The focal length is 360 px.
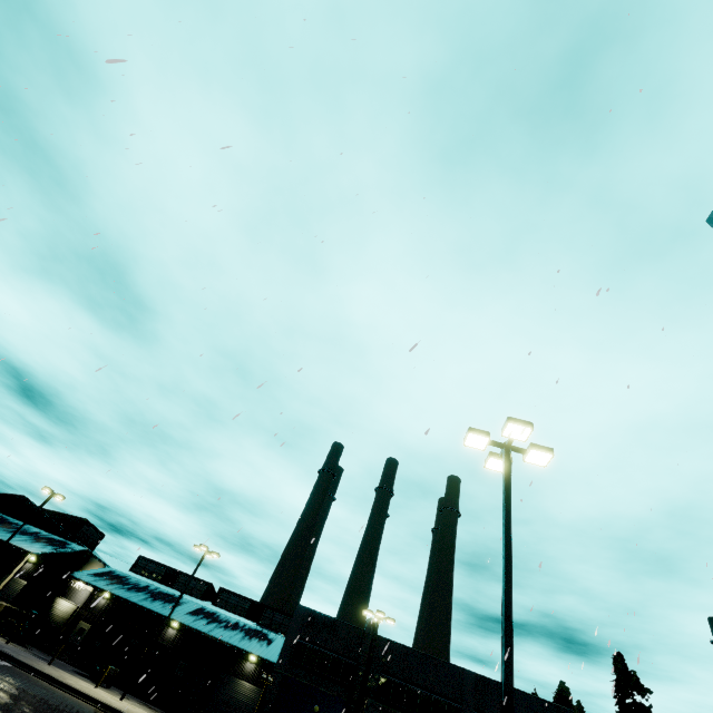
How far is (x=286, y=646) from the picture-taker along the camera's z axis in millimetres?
32312

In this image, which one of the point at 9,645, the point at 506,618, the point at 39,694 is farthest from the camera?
the point at 9,645

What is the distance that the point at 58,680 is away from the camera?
21203mm

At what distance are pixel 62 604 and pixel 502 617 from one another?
50.3m

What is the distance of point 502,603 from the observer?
782 centimetres

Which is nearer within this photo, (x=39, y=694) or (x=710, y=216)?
(x=710, y=216)

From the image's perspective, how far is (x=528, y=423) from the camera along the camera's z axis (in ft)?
32.5

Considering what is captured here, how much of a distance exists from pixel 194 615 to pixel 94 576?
12111mm

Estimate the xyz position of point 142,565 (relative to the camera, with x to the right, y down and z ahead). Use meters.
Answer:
(-27.78, 27.06, 46.19)

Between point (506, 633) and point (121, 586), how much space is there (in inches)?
1819

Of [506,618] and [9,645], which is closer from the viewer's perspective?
[506,618]

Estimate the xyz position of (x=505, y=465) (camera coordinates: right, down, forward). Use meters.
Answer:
(4.26, 3.11, 10.20)

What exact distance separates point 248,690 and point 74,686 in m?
21.1

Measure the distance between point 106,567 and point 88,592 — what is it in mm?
2612

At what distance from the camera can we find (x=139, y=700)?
30.0 m

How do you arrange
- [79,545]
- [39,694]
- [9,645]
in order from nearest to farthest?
[39,694] < [9,645] < [79,545]

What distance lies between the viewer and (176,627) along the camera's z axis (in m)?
39.1

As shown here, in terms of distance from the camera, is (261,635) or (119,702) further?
(261,635)

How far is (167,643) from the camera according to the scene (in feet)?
125

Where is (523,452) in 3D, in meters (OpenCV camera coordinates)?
(4.96, 2.87, 10.62)

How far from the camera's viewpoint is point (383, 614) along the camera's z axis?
26.9 meters

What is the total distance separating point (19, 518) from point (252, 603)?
28639 mm

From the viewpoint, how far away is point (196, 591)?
145 ft
